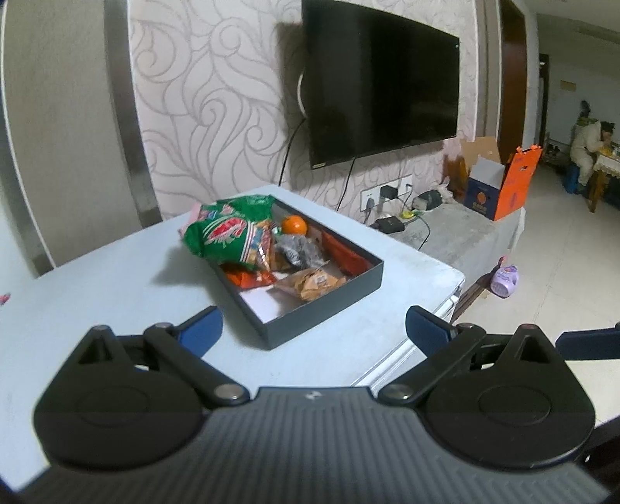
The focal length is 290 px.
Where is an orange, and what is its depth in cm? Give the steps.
Pixel: (294, 225)
Edge pixels: (282, 223), (307, 226)
Size in pixels = √((307 − 282)² + (226 − 223)²) = 25 px
Real size ≈ 4.1 cm
Depth = focal length × real size / size in pixels = 290 × 4.1 / 25 = 47.6 cm
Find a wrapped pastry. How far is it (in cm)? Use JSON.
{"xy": [314, 282], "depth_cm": 32.1}
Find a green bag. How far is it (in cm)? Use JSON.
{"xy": [224, 236], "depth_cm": 34.0}
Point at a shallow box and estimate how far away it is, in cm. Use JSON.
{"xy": [329, 310], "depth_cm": 32.4}
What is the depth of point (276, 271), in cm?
40.0
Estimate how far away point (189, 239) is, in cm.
33.3
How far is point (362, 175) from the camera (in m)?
1.082
